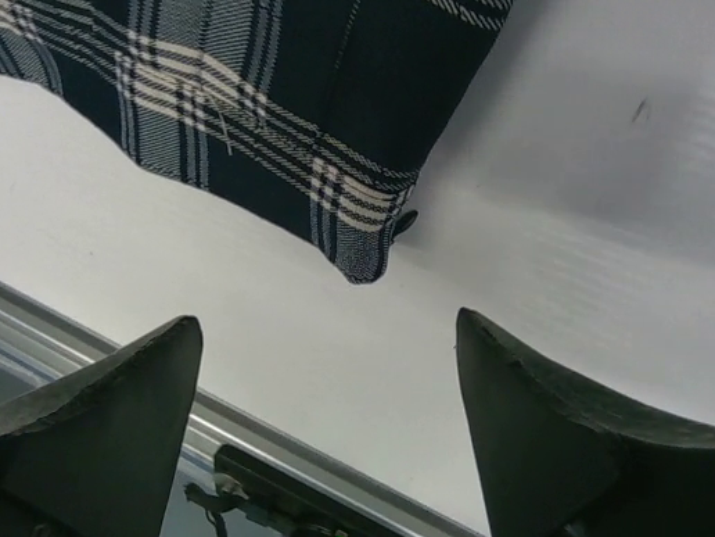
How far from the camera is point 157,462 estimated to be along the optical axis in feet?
0.367

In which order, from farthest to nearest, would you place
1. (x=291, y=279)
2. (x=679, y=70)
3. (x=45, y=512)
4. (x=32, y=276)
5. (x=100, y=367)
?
1. (x=32, y=276)
2. (x=291, y=279)
3. (x=679, y=70)
4. (x=100, y=367)
5. (x=45, y=512)

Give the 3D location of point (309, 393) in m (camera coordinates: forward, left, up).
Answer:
(0.298, 0.026, -0.067)

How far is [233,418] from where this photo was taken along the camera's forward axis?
352 mm

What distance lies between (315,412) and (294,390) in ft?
0.059

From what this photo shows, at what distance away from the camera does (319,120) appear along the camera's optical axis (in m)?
0.158

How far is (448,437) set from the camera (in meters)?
0.270

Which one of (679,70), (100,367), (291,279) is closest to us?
(100,367)

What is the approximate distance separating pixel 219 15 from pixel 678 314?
0.171 metres

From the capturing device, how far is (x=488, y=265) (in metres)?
0.197

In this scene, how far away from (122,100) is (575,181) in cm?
15.8

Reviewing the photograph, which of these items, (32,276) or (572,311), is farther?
(32,276)

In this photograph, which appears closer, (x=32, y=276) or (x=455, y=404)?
(x=455, y=404)

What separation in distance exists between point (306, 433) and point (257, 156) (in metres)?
0.196

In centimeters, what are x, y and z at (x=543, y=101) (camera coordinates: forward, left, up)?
(15.3, -5.2, 4.7)

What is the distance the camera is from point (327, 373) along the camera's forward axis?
0.280m

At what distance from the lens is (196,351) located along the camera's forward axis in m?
0.140

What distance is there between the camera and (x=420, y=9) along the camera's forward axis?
0.420 feet

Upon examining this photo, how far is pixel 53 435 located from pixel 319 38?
0.114 meters

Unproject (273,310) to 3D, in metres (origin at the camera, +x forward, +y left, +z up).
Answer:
(0.266, 0.041, -0.020)

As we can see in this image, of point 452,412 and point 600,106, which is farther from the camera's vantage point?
point 452,412

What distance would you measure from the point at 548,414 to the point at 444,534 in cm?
27.7

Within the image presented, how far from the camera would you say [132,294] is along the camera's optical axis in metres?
0.315
